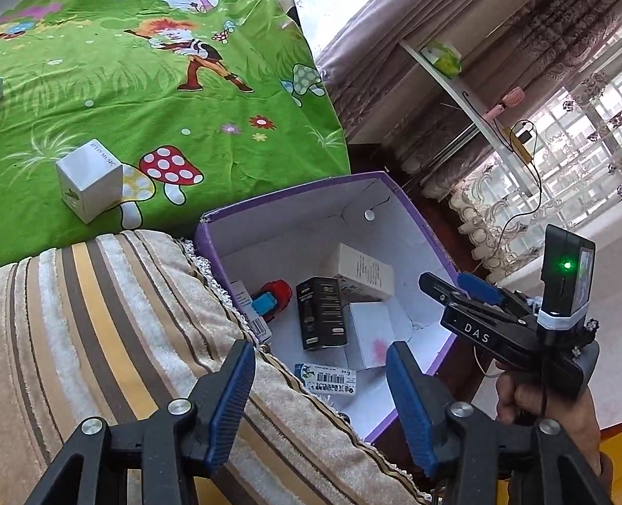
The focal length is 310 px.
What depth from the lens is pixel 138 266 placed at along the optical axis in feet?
0.524

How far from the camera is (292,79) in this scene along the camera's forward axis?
1.396 ft

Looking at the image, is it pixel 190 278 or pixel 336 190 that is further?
pixel 336 190

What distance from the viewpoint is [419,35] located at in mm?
874

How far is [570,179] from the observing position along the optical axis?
3.791 feet

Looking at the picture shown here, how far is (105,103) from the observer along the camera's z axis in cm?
25.8

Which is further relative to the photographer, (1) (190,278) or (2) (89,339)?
(1) (190,278)

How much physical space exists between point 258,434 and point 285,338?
239 mm

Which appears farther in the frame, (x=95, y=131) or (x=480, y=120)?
(x=480, y=120)

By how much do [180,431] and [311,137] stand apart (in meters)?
0.381

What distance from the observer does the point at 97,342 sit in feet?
0.353

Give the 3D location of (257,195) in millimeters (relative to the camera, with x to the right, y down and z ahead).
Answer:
(-53, -57, 307)

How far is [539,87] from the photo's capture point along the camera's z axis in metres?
1.026

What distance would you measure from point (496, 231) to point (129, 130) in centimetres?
170.8

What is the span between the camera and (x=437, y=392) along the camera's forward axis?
8.2 cm

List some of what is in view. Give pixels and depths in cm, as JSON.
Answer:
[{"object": "white cube box", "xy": [89, 180], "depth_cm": 17.6}, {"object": "purple box", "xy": [405, 202], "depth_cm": 44.4}, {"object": "striped cushion", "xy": [68, 346], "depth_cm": 9.9}, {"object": "black carton", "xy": [321, 312], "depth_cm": 35.9}, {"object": "green cartoon sheet", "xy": [119, 80], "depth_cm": 28.2}]

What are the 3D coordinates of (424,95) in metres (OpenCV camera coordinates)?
(0.581, -0.820, 1.409)

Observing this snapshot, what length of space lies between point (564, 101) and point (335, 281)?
62.26 inches
